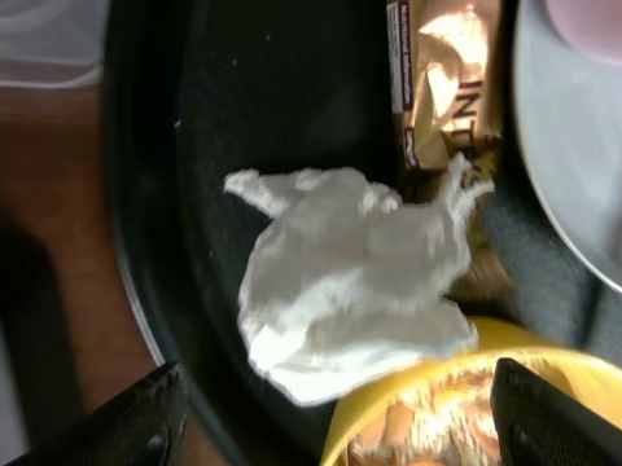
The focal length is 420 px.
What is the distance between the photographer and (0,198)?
0.150 meters

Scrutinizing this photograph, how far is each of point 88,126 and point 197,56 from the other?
0.044 meters

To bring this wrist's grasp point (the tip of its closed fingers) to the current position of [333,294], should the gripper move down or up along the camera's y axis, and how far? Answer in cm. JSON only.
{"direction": "up", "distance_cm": 1.9}

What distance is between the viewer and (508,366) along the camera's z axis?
0.086 meters

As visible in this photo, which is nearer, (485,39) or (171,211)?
(485,39)

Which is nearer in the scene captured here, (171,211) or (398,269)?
(398,269)

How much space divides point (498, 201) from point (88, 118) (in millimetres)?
144

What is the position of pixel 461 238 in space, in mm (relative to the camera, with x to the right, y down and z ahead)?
(38, 1, 103)

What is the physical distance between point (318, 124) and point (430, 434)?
0.393ft

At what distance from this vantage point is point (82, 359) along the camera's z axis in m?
0.164

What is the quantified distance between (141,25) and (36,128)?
0.177ft

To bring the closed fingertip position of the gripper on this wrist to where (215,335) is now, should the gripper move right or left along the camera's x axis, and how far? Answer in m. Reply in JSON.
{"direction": "left", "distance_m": 0.041}

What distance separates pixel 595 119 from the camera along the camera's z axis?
13.9 cm

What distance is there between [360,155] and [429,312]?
64mm

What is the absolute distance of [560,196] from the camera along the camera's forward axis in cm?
14.2

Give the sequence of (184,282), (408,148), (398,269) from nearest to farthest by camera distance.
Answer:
(398,269) → (408,148) → (184,282)

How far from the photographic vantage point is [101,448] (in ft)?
0.217

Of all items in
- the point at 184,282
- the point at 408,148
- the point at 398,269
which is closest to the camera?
the point at 398,269

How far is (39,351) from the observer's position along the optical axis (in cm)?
16.3

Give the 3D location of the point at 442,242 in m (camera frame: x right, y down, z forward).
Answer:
(0.032, 0.002, 0.100)

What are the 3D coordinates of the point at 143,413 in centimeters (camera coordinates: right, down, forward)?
(-3.0, 3.3, 7.8)

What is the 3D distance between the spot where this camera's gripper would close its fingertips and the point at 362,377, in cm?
1.4

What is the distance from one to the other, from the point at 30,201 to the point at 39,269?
0.025 m

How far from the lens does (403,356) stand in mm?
102

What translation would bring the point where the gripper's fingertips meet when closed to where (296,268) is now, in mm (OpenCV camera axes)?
(-10, -25, 14)

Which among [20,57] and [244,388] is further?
[244,388]

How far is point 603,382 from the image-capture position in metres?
0.127
